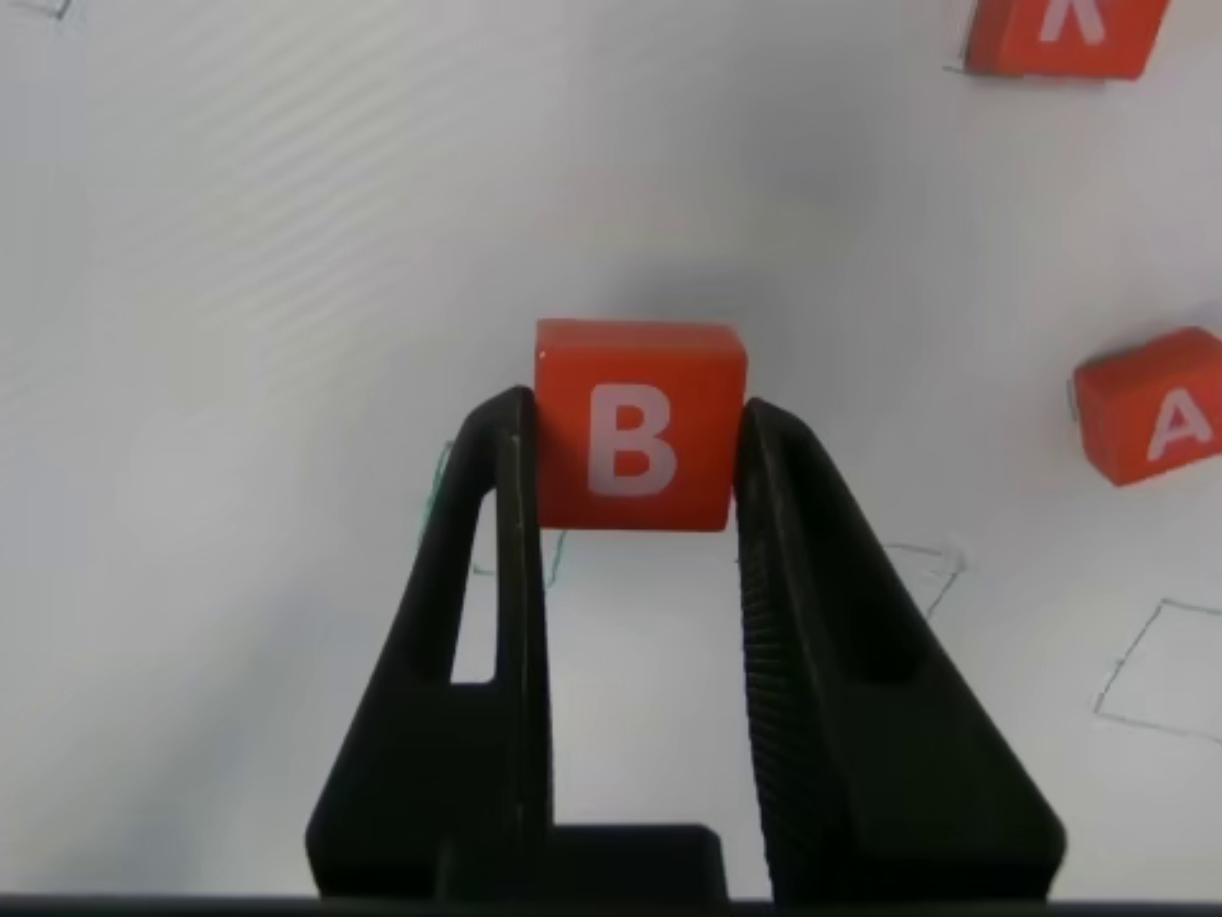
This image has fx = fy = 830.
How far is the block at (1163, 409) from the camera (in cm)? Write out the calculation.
Actual size ≈ 3.1 cm
Opposite edges: (1142, 348), (1182, 464)
Size in the image = sqrt((1182 - 1142)^2 + (464 - 348)^2) = 123 px
Depth = focal length * actual size / size in the image = 830 * 3.1 / 123 = 20.9 cm
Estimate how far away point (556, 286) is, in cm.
19.6
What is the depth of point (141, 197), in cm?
18.5
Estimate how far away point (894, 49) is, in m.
0.171
